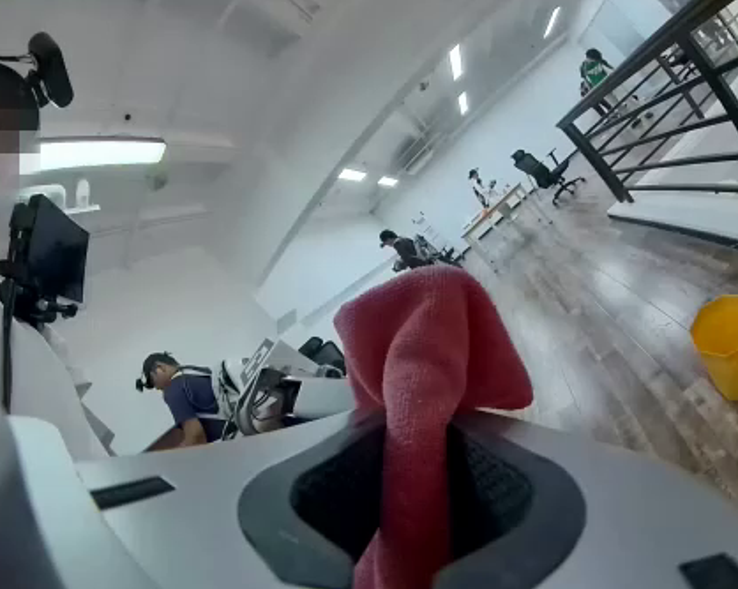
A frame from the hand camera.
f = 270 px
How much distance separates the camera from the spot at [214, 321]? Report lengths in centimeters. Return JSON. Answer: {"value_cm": 269.7}
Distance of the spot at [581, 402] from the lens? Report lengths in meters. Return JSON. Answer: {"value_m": 0.943}
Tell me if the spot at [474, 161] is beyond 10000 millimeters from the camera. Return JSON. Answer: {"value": false}
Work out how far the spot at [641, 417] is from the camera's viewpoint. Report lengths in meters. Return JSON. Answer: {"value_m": 0.631}
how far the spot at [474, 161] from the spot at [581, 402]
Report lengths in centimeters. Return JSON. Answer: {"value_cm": 555.8}
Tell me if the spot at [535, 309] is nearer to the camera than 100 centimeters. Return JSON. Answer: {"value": false}
